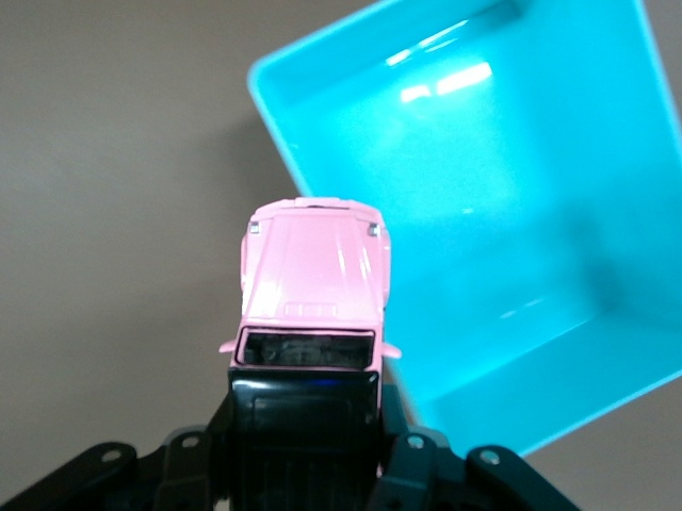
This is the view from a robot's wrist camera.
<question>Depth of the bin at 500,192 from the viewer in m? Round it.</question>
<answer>about 0.37 meters</answer>
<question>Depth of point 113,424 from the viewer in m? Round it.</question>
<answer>about 0.37 meters</answer>
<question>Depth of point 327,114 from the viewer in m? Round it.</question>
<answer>about 0.35 meters</answer>
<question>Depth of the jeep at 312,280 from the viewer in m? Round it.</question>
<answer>about 0.13 meters</answer>
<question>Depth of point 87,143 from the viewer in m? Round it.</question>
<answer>about 0.33 meters</answer>
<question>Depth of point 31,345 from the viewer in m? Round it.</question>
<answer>about 0.35 meters</answer>
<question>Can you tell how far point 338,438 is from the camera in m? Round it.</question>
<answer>about 0.12 meters</answer>
